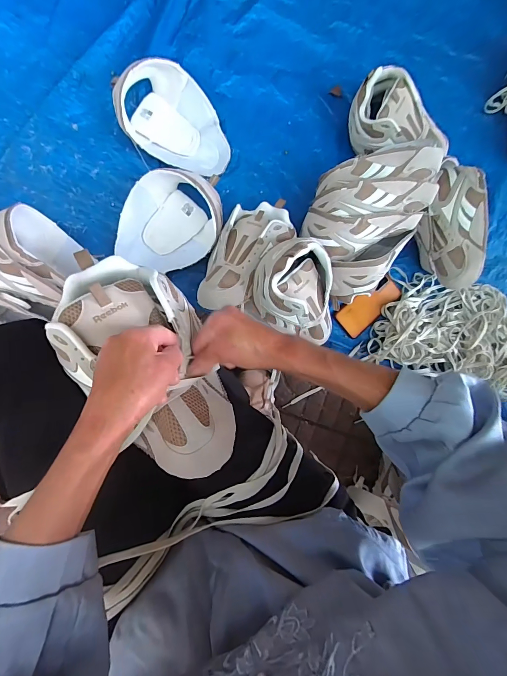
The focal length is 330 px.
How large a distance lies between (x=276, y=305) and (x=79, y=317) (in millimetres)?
325

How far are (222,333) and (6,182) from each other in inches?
25.19

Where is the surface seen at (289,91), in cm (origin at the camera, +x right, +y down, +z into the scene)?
(8.3, -56.3, 74.4)

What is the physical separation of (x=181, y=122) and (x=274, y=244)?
0.36 metres

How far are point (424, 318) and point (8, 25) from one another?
3.467 feet

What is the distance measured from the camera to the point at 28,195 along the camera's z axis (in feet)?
2.13

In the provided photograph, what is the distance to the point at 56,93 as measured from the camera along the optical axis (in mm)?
656

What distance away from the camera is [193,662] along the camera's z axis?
27.1cm

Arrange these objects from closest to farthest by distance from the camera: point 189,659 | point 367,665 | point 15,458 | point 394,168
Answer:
point 367,665 < point 189,659 < point 15,458 < point 394,168

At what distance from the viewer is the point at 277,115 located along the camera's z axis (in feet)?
2.43

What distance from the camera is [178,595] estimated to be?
313mm

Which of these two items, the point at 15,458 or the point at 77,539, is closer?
the point at 77,539

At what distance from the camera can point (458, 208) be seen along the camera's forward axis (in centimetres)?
62.8

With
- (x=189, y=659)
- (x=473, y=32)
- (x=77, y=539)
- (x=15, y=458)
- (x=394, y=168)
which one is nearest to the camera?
(x=77, y=539)

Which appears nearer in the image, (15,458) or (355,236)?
(15,458)

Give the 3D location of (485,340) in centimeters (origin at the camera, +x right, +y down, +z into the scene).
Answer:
(52.3, 0.6, 73.3)

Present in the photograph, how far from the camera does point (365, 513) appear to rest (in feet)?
1.83

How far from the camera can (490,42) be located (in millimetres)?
783

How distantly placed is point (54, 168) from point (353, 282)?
2.081 feet

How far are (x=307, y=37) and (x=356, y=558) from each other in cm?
101.7

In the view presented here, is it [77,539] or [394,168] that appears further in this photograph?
[394,168]

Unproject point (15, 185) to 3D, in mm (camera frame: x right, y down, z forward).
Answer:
(-472, -303, 646)

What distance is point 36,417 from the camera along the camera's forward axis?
12.33 inches
